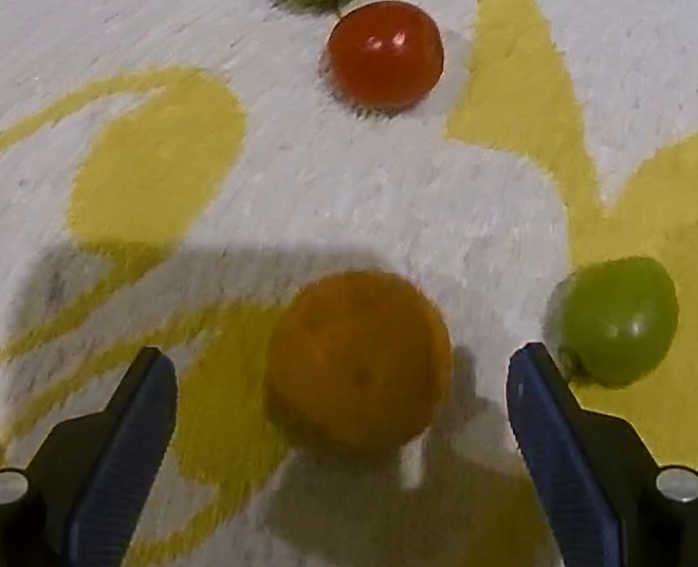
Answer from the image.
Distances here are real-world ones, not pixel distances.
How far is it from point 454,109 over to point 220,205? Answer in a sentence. A string stretched from point 454,109 to point 220,205 would measure 6.6 cm.
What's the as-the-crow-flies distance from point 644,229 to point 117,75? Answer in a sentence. Point 117,75 lies at a distance from point 644,229 of about 14.9 cm.
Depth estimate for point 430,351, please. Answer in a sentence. The depth at point 430,351 is 12.9 cm.
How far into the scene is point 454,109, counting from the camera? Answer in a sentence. Point 454,109 sits 16.6 cm from the camera.
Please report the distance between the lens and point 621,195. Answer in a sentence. The camera is separated from point 621,195 by 16.5 cm.
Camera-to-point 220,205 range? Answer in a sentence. The z-distance from the camera to point 220,205 is 15.9 cm.
